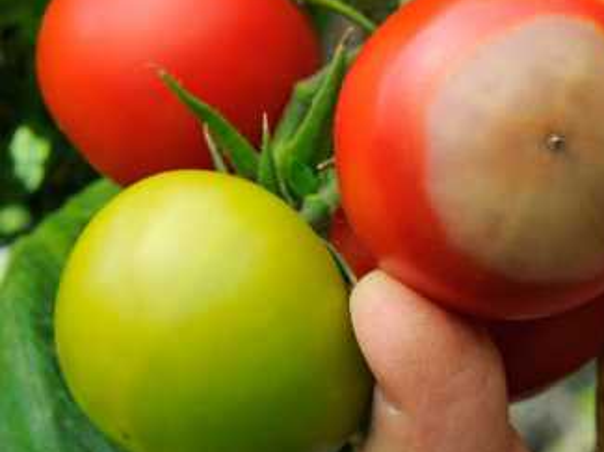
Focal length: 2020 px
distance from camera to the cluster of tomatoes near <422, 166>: 29.3 cm
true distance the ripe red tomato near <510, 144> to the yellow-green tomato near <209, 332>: 5.3 cm
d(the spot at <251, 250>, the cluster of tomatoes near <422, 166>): 3.0 cm
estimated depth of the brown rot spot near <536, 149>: 28.8 cm
